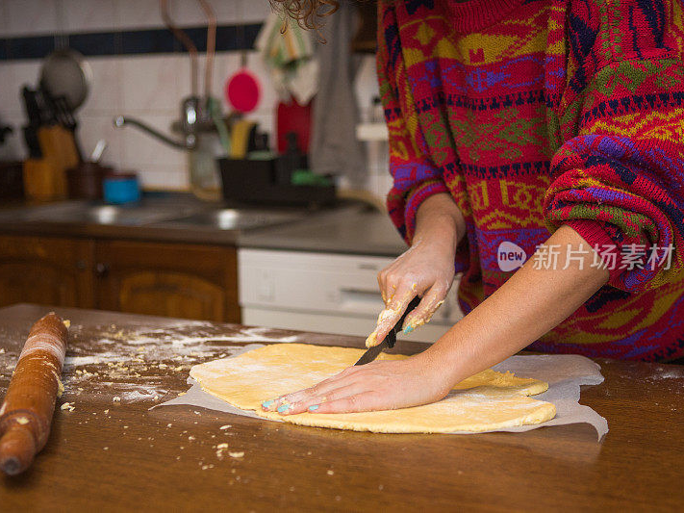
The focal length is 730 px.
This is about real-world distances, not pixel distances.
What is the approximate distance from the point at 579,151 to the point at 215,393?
496 mm

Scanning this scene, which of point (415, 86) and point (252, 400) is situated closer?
point (252, 400)

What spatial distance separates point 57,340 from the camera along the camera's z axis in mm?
986

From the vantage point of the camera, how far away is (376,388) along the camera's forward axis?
0.81 m

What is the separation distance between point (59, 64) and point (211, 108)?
674 mm

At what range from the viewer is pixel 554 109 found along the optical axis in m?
0.92

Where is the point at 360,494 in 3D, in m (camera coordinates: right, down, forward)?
(0.02, 0.20, 0.63)

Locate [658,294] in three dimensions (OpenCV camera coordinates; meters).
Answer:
(0.43, 0.05, 1.01)

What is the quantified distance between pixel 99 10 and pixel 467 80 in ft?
6.79

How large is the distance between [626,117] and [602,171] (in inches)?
2.6

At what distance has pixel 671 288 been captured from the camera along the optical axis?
101 cm

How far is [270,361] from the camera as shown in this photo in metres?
1.02

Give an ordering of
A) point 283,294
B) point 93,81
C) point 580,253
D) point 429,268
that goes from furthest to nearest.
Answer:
point 93,81 → point 283,294 → point 429,268 → point 580,253

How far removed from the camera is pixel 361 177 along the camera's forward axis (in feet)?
7.74

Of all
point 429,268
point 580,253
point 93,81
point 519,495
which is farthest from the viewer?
point 93,81

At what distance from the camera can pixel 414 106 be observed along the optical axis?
1165 mm

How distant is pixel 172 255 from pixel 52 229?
43 cm

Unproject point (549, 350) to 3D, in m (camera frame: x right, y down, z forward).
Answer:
(0.31, 0.14, 1.10)

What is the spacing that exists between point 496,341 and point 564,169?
201 mm

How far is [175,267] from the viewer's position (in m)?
2.03

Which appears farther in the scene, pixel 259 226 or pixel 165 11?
pixel 165 11

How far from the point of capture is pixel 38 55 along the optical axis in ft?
9.36

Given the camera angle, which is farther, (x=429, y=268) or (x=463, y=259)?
(x=463, y=259)
